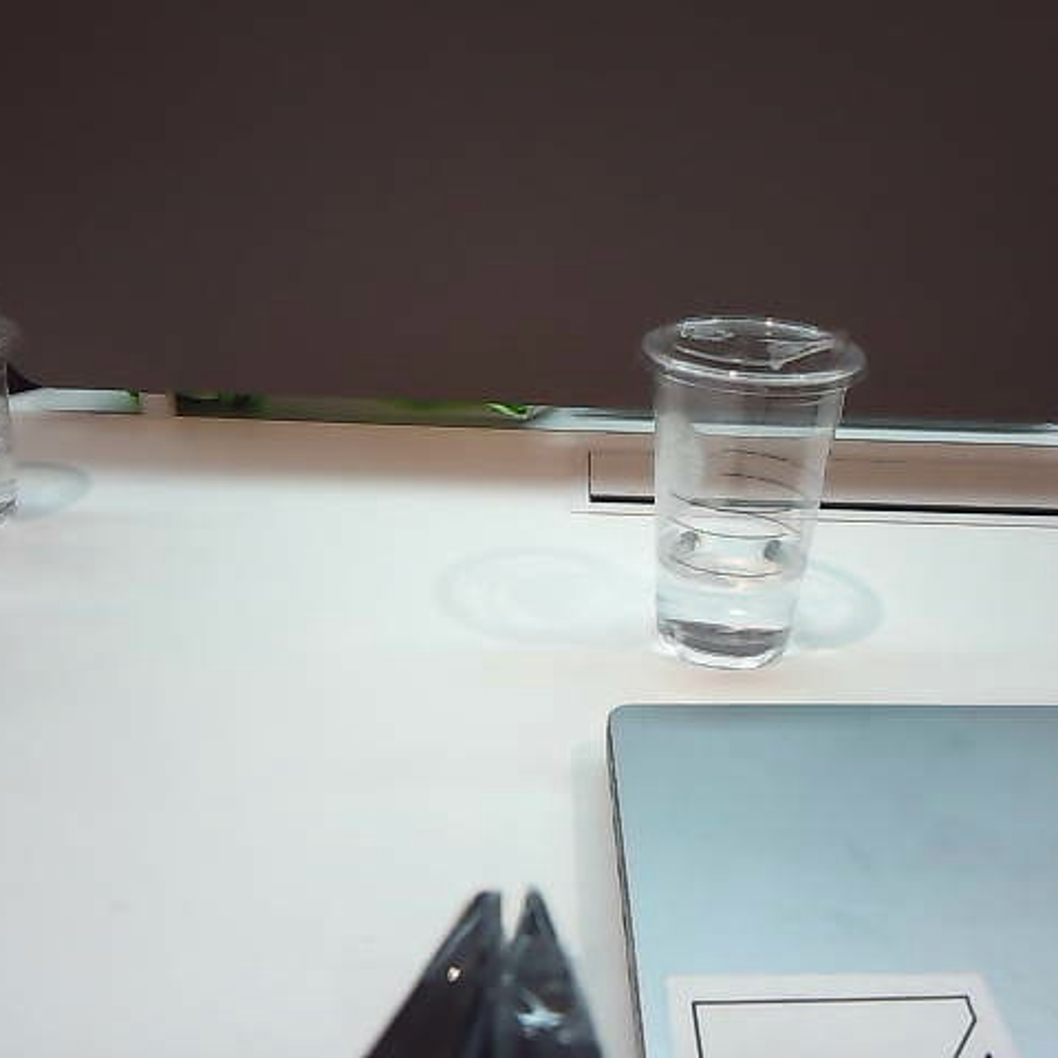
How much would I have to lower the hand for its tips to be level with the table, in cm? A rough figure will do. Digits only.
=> 17
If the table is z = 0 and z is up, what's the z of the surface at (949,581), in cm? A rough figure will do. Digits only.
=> 0
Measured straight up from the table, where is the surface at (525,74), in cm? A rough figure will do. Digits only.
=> 24
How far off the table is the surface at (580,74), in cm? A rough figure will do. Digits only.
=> 24
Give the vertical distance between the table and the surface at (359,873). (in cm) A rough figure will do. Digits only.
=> 0
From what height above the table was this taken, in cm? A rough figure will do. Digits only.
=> 25
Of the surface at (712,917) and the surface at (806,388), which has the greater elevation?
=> surface at (806,388)
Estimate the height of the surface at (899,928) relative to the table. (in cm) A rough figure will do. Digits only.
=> 2
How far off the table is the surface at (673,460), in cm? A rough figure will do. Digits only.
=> 10
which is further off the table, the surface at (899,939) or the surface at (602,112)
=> surface at (602,112)
